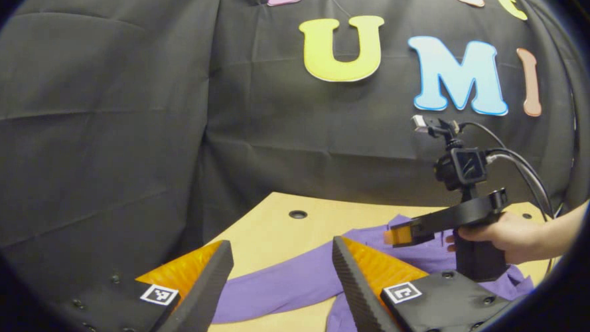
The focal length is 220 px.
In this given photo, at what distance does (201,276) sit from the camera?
0.091 meters

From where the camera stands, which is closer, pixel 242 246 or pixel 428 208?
pixel 242 246

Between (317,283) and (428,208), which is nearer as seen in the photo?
(317,283)

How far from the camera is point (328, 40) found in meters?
0.751

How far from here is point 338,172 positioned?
0.823m

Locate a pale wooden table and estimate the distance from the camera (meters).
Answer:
[269, 233], 0.521 meters

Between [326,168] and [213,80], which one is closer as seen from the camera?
[326,168]

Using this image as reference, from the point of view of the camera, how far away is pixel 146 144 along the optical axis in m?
0.769

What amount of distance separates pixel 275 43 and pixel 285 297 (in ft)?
3.500

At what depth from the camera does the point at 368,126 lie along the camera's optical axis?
2.454 feet

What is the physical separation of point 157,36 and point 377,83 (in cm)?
104.1

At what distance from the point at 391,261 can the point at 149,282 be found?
0.432 ft

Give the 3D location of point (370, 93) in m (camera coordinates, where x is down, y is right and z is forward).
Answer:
(-0.304, 0.291, 0.723)

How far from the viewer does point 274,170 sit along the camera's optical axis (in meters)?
0.941

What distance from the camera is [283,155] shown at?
90.7cm

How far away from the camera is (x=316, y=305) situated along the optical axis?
0.279m

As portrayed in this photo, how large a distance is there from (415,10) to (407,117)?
0.572 metres

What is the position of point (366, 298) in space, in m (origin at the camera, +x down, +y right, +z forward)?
(0.067, 0.032, 0.072)
